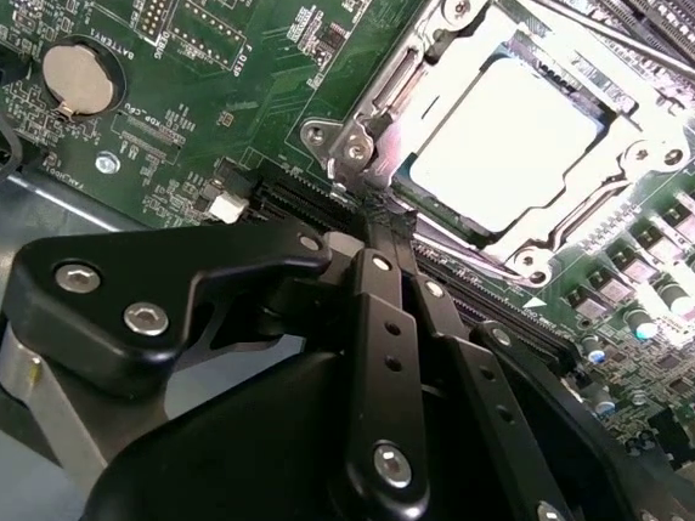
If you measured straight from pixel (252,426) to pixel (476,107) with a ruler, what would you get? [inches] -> That's roughly 4.2 inches.
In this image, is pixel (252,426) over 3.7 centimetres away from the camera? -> yes
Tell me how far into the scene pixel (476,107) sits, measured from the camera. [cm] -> Its depth is about 13.4 centimetres.
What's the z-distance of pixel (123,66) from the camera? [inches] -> Maybe 5.5 inches.
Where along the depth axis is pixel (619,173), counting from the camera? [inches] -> Close to 5.8 inches.
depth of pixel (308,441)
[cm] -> Depth: 6.9 centimetres.
